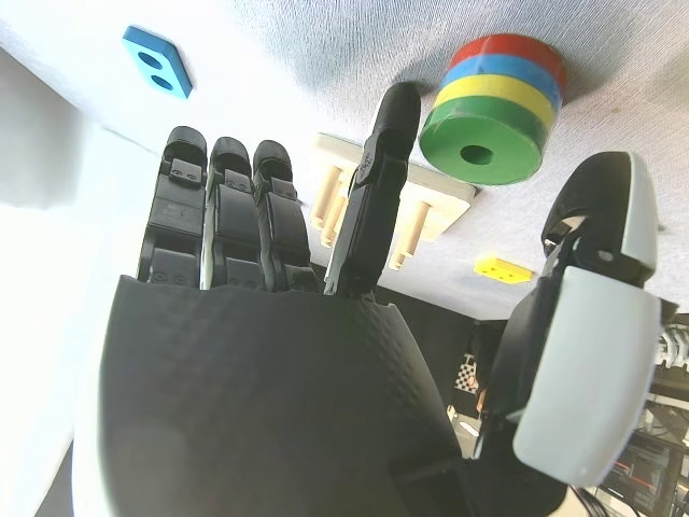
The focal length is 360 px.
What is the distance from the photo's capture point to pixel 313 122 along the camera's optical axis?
0.218 m

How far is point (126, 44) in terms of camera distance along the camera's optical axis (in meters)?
0.187

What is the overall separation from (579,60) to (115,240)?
50.0 cm

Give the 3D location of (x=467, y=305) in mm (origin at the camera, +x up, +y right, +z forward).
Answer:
(-42, 219, 702)

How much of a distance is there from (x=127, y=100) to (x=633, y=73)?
33.6 centimetres

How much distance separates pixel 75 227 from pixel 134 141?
0.126m

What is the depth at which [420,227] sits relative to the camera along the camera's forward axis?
252 mm

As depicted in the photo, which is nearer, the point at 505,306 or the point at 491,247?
the point at 491,247

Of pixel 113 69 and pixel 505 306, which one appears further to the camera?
pixel 505 306

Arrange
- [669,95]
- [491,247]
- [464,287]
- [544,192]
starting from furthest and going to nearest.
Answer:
[464,287] > [491,247] > [544,192] > [669,95]

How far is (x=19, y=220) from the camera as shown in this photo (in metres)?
0.372

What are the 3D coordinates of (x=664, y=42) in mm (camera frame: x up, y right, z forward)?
(71, 91, 101)

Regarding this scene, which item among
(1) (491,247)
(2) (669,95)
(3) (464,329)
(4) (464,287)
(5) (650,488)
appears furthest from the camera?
(5) (650,488)

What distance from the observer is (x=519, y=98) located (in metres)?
0.104

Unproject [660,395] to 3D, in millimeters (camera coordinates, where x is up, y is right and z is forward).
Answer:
(-457, 1245, 1421)

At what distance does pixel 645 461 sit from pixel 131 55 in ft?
8.142

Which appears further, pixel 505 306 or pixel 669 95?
pixel 505 306

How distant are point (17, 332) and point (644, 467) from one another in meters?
2.483

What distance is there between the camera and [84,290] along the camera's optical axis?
45.2 cm

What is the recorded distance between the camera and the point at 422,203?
0.820 ft

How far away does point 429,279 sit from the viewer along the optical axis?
1.881ft

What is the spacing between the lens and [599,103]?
0.433 ft

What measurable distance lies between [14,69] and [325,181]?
0.306 m
